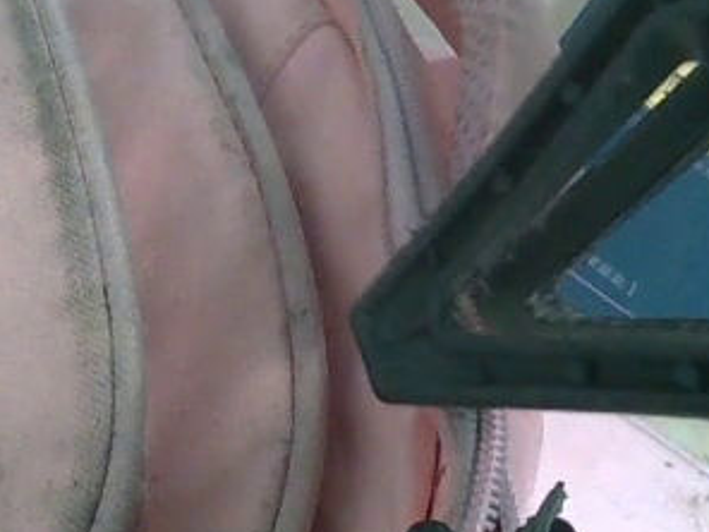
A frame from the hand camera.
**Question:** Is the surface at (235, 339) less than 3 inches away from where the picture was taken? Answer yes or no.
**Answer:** No.

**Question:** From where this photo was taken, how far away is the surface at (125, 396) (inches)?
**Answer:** 8.0 inches.

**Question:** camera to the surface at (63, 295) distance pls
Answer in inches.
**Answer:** 8.1 inches.

